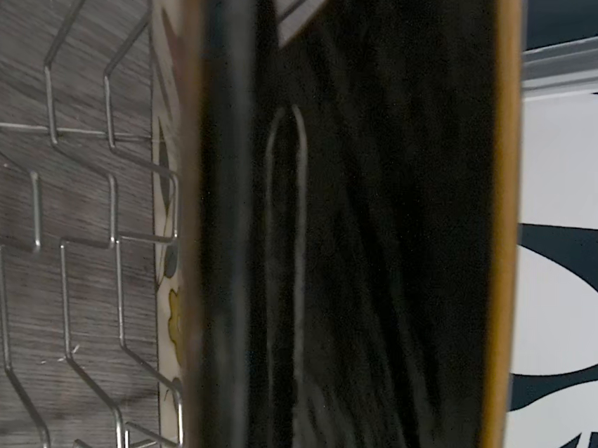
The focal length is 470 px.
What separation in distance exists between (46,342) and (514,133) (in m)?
0.224

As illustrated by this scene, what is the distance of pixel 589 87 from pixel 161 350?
0.460 metres

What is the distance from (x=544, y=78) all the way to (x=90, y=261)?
1.528 ft

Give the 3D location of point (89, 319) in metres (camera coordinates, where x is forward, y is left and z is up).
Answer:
(0.235, 0.110, -0.047)

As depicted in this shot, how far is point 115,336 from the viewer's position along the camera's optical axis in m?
0.245

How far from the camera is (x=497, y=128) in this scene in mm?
80

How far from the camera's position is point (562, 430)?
1.363 feet

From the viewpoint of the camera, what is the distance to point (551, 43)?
1.637 ft

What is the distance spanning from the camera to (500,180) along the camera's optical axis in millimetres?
79

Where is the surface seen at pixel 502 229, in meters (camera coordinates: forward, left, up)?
(0.078, -0.032, -0.002)

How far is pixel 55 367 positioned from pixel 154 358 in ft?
0.180

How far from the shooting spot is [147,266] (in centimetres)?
25.6

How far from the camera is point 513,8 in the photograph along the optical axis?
3.06 inches

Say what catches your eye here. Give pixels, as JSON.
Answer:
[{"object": "black plate", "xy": [403, 293]}]

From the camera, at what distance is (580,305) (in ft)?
1.442
